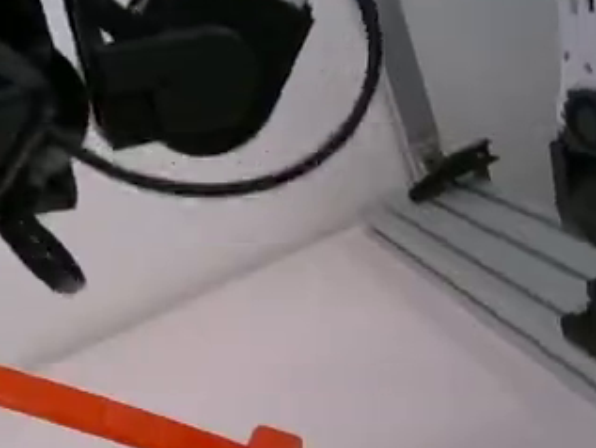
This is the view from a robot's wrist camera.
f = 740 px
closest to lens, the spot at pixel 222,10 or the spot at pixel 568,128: spot at pixel 222,10
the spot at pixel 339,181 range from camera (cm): 94
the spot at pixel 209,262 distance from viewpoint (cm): 93
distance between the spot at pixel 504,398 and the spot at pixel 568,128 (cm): 22
